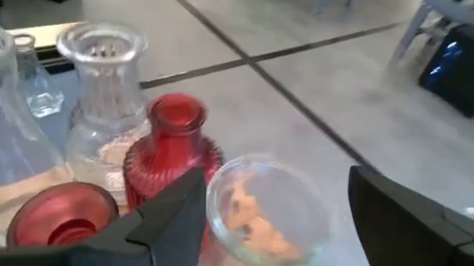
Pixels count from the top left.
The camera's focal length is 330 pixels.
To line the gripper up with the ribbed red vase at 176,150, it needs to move 0.045 meters to the left.
